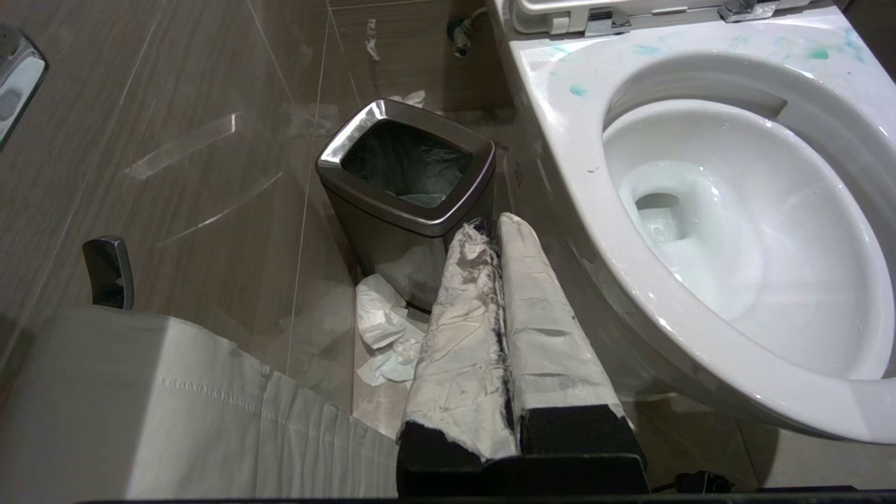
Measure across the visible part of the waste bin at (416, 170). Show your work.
Real span ≈ 28.4 cm
Edges: (357, 257), (451, 121)
Span in the image = sqrt((451 - 357)^2 + (257 - 121)^2) = 165 px
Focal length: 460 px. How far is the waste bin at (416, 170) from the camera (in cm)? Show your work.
Distance from the camera = focal length * real span / span in the image = 460 * 28.4 / 165 = 79.2 cm
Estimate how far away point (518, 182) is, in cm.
80.8
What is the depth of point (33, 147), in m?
0.23
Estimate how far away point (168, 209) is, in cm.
33.0
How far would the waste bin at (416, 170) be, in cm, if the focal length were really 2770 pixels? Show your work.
Distance from the camera = focal length * real span / span in the image = 2770 * 28.4 / 165 = 476.8 cm
